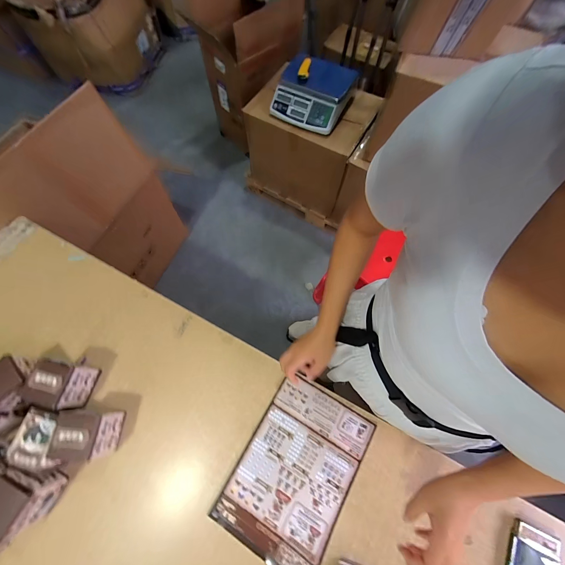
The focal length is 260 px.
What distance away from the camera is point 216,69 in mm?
1351

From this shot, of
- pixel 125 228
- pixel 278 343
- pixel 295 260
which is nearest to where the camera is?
pixel 125 228

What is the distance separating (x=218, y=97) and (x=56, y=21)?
1048mm

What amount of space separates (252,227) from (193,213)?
351 millimetres

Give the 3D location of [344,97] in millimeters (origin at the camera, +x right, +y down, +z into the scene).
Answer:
(260, -772, 1102)

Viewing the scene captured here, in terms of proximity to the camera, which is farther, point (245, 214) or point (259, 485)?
point (245, 214)

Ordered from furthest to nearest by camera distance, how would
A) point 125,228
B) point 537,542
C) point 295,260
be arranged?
point 295,260
point 125,228
point 537,542

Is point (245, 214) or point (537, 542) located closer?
point (537, 542)

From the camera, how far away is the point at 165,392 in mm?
558

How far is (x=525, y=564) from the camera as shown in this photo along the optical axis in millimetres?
460

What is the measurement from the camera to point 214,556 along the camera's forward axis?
0.470m

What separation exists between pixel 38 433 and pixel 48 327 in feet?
0.794

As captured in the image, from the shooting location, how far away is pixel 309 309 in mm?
1431

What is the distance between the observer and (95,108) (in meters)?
0.779

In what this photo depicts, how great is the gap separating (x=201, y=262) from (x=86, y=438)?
1.068 meters

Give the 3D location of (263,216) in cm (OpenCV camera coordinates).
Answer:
(-11.6, -39.9, 158.2)

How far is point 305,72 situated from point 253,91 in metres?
0.526

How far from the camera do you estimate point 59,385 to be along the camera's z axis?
48.2 centimetres

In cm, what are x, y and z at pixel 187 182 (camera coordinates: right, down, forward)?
(-55.8, -58.8, 154.0)

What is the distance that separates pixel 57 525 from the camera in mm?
476

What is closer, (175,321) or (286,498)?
(286,498)

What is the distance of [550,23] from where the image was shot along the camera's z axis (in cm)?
125.1

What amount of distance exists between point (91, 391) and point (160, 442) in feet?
0.609
